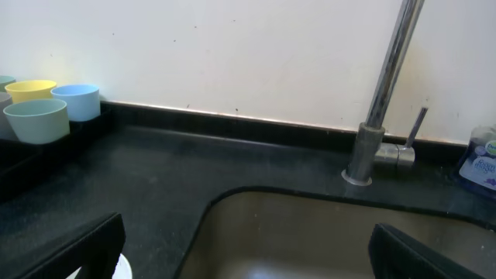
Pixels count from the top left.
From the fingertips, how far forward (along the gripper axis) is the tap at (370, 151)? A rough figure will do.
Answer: 0.26 m.
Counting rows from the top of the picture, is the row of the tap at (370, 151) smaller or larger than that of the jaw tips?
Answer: Smaller.
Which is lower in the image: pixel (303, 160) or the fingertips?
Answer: The fingertips.
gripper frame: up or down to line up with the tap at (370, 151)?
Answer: Down.
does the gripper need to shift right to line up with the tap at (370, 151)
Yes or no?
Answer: Yes.
